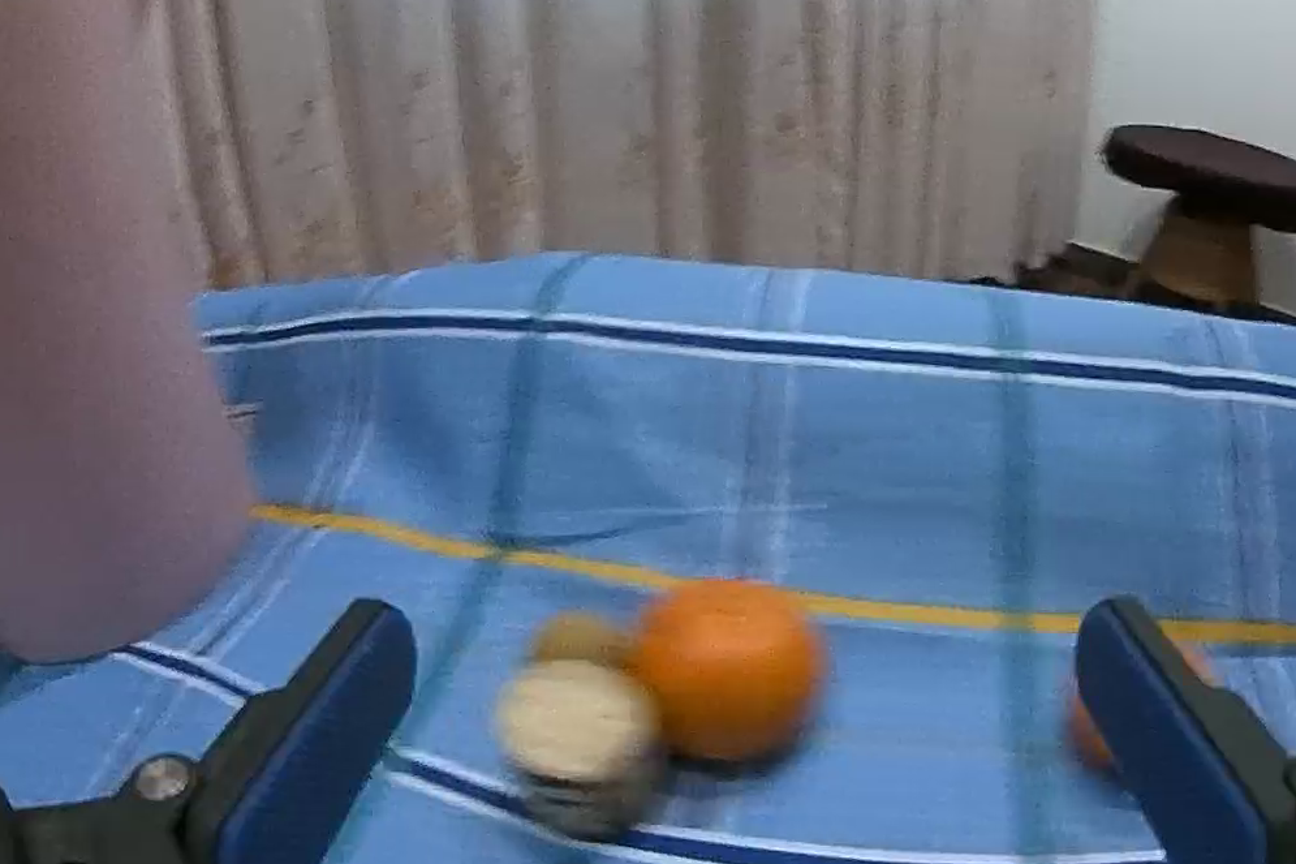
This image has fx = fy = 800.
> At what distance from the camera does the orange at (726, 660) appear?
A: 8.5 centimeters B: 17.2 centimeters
B
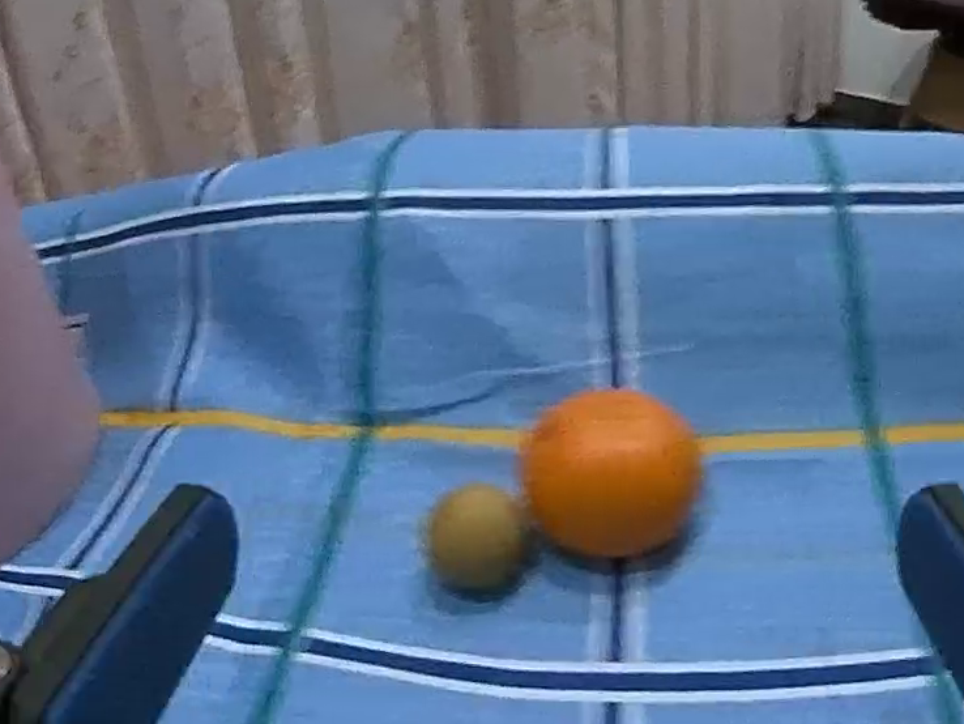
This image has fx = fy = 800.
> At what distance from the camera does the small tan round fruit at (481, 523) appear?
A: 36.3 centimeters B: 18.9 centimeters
B
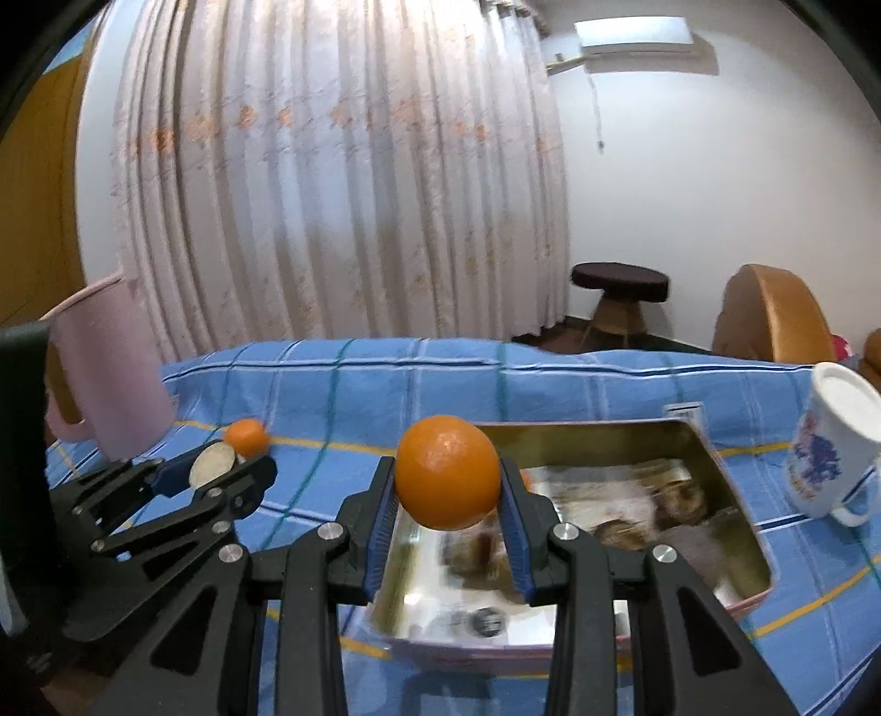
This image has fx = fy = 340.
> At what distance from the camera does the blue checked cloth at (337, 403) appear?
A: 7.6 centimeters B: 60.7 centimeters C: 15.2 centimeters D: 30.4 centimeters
D
